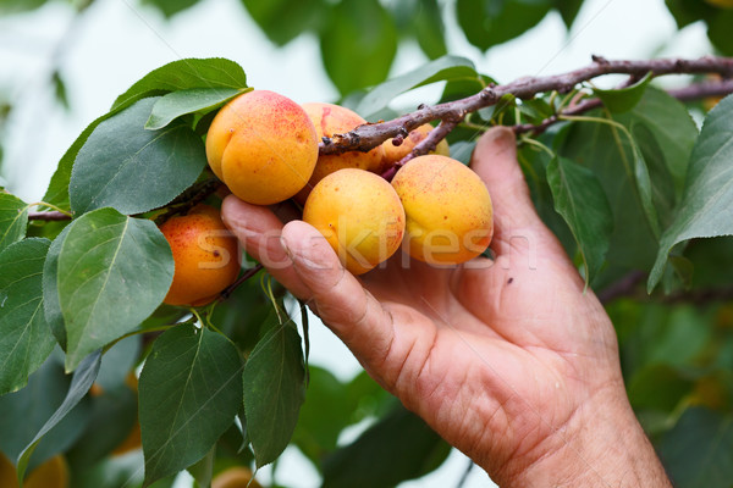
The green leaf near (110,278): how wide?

0.042 m

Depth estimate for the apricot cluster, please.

0.448 m

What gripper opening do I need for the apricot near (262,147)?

0.045 m

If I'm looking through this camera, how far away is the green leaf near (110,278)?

0.406 m

